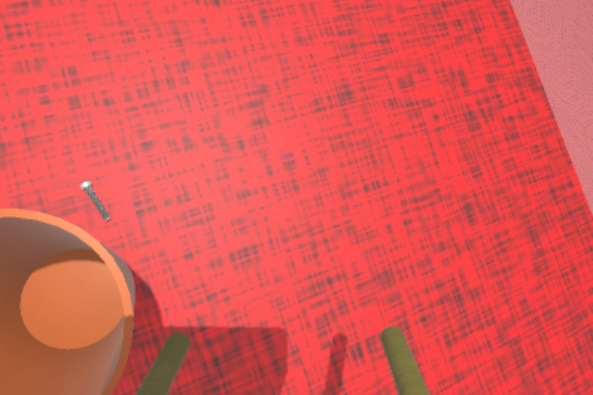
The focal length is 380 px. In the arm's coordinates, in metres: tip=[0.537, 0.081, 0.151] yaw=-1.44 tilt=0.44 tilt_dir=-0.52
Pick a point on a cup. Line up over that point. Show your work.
Cup: pixel (18, 334)
Spot straight below the gripper: (253, 304)
Error right in the picture ≈ -0.127 m
Error up in the picture ≈ -0.004 m
Picture right, in the arm's axes = (cos(yaw), sin(yaw)) = (cos(-1.44), sin(-1.44)) = (0.130, -0.991)
Picture up, in the arm's axes = (-sin(yaw), cos(yaw)) = (0.991, 0.130)
Move = error right · picture right + error up · picture up = -0.127 · (0.130, -0.991) + (-0.004) · (0.991, 0.130) = (-0.020, 0.125) m
Goal = tip + move = (0.537, 0.081) + (-0.020, 0.125) = (0.517, 0.206) m
Distance to move = √((-0.020)² + 0.125²) = 0.127 m
Lined up before moving (within 0.02 m)? 0.127 ≥ 0.02, so no
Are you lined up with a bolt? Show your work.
Bolt: pixel (96, 198)
Spot straight below the gripper: (253, 304)
Error right in the picture ≈ -0.096 m
Error up in the picture ≈ 0.069 m
Picture right, in the arm's axes = (cos(yaw), sin(yaw)) = (cos(-1.44), sin(-1.44)) = (0.130, -0.991)
Picture up, in the arm's axes = (-sin(yaw), cos(yaw)) = (0.991, 0.130)
Move = error right · picture right + error up · picture up = -0.096 · (0.130, -0.991) + 0.069 · (0.991, 0.130) = (0.056, 0.104) m
Goal = tip + move = (0.537, 0.081) + (0.056, 0.104) = (0.593, 0.185) m
Distance to move = √(0.056² + 0.104²) = 0.118 m
Lined up (within 0.02 m)? 0.118 ≥ 0.02, so no
